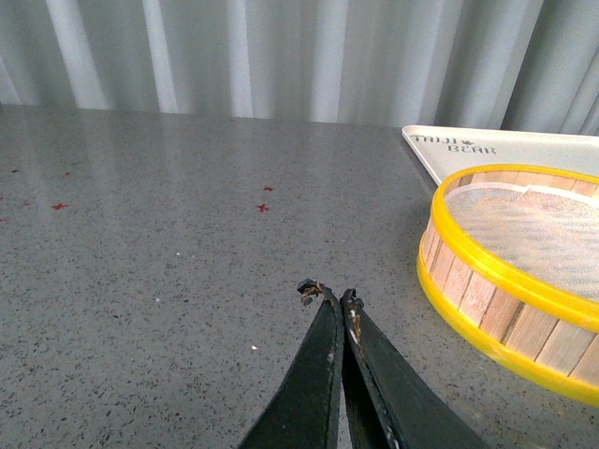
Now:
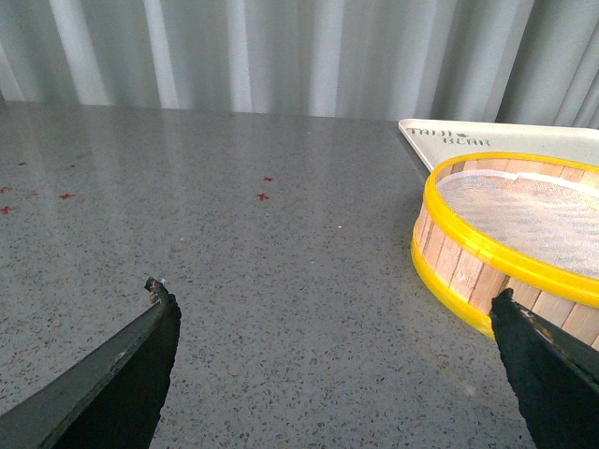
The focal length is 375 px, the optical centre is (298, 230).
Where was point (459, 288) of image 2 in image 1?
[469, 312]
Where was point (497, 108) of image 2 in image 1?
[503, 113]
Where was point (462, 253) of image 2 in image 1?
[473, 275]
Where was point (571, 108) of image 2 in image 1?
[579, 113]
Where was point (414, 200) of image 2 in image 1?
[419, 212]
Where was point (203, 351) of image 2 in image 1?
[198, 379]
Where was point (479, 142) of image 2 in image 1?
[485, 150]
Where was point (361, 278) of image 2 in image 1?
[365, 297]
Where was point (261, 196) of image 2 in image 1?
[261, 208]
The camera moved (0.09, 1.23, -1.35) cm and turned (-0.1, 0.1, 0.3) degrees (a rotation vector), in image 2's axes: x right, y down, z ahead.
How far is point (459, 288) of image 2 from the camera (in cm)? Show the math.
In image 1: (469, 312)
Lens distortion: small
With the camera's turn undone = (469, 312) rotated by (0.1, -0.1, -0.3) degrees = (469, 310)
Disparity in y = 310 - 288 = 22 px
Pixels from centre = 310 - 230 = 80 px
Depth = (focal length * move down - pixels from centre * move ahead) / disparity = (375 * 1.23 - 80 * (-1.35)) / 22 = (461.25 - (-108)) / 22 = 569.25 / 22 = 25.9 cm
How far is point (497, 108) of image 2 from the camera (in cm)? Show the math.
In image 1: (503, 113)
Lens distortion: small
With the camera's turn undone = (503, 113) rotated by (0.1, -0.1, -0.3) degrees = (502, 111)
Disparity in x = 502 - 497 = 5 px, too small to triangulate
Estimated depth: about 68.8 cm
